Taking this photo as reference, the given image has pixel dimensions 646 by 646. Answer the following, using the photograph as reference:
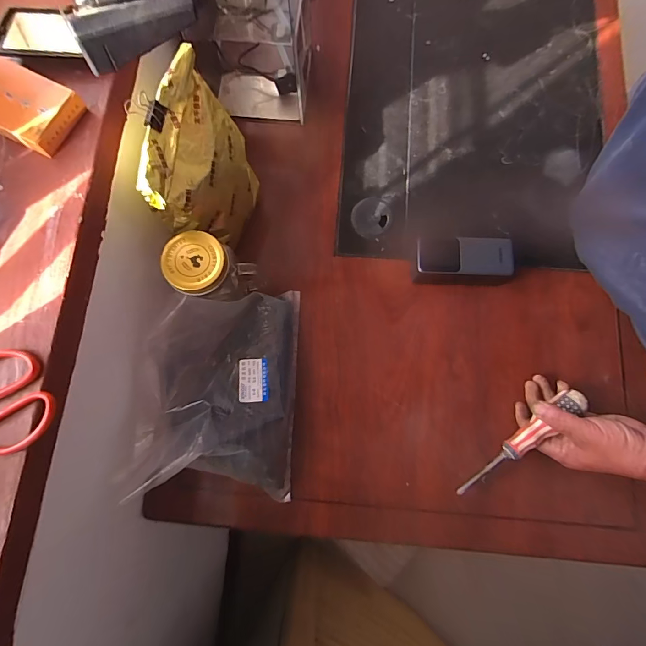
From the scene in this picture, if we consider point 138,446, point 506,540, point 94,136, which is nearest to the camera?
point 94,136

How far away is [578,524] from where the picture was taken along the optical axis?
1.508ft

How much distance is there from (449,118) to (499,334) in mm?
351

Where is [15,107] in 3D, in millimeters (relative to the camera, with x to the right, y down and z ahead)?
(-271, -190, 319)

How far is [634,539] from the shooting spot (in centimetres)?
44.9

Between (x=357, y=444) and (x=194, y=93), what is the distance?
17.89 inches

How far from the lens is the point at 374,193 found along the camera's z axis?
55.6 centimetres

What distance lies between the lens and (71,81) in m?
0.34

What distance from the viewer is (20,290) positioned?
0.31m

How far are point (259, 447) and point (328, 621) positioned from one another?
2.045ft

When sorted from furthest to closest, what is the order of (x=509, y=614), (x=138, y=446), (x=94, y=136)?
(x=509, y=614) → (x=138, y=446) → (x=94, y=136)

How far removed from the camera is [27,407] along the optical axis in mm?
289

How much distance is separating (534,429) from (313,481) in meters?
0.28

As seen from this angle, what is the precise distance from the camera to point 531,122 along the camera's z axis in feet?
1.85

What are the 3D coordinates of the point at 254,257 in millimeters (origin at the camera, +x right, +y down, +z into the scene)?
(-101, -97, 535)

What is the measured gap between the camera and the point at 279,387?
18.04 inches

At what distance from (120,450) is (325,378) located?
0.26 metres

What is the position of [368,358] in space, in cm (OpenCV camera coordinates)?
(6.3, 4.9, 50.4)

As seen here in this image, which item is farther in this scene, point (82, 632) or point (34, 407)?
point (82, 632)

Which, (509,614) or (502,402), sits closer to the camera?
(502,402)

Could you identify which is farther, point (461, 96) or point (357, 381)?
point (461, 96)

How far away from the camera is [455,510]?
0.47 meters

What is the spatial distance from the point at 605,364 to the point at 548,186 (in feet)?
0.89
